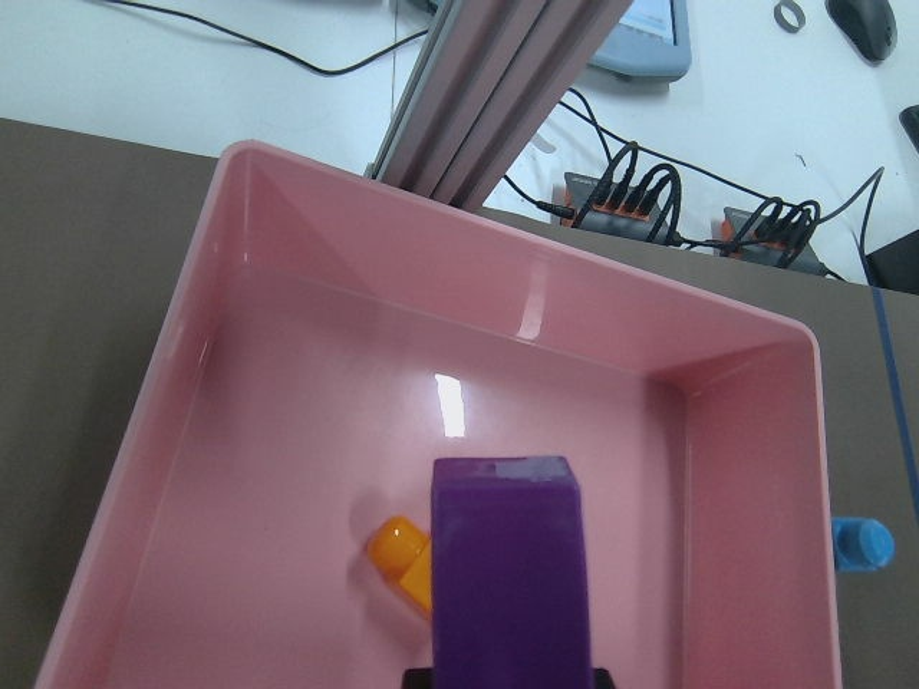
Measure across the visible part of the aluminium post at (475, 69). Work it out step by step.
Actual size: about 6.6 cm
Endpoints: (428, 34), (544, 121)
Size in pixels = sqrt((544 - 428)^2 + (121 - 34)^2) = 145 px
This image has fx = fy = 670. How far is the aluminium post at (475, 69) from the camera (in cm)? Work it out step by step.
Distance from the camera = focal length * actual size / size in pixels = 670 * 6.6 / 145 = 30.5 cm
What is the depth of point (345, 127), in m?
0.554
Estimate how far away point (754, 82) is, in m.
0.758
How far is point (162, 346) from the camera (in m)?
0.248
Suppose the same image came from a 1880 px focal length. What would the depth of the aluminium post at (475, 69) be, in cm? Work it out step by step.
Distance from the camera = focal length * actual size / size in pixels = 1880 * 6.6 / 145 = 85.6 cm
